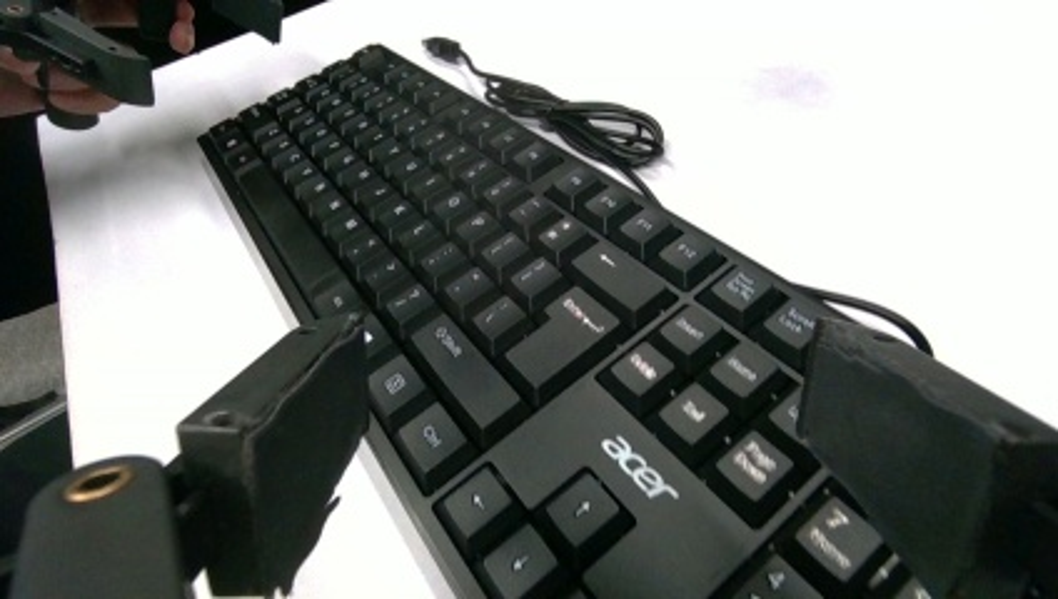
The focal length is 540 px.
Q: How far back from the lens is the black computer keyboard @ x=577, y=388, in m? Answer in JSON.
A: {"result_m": 0.156}
